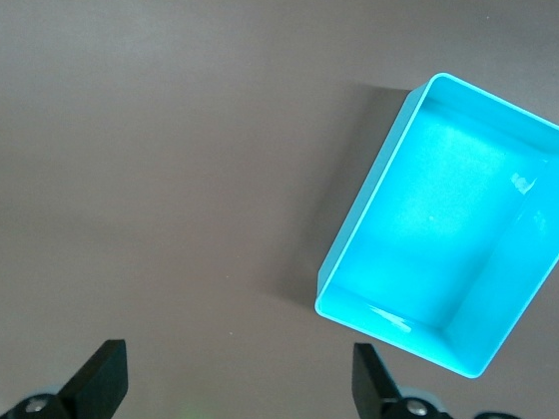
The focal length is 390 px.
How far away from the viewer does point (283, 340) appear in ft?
2.007

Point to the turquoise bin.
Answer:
[361,224]

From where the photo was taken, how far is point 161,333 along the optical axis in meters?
0.613

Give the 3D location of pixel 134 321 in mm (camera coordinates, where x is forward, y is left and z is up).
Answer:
(609, 233, -180)

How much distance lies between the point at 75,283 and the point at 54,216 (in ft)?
0.362

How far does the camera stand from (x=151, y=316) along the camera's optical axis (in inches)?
23.89

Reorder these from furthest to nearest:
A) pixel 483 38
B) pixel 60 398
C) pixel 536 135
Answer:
pixel 483 38, pixel 536 135, pixel 60 398

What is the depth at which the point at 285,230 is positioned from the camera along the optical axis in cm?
57.3

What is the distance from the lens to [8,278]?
1.959ft

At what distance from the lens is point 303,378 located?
2.056 ft

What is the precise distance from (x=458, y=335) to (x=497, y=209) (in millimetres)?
193

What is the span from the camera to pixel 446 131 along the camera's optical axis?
1.767 feet

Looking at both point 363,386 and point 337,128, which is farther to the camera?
point 337,128

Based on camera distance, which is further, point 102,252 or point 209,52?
point 102,252

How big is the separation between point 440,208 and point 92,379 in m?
0.534

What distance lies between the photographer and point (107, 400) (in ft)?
0.425

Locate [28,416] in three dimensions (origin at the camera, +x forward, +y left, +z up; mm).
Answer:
(98, 66, -54)

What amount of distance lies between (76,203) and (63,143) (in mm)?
89
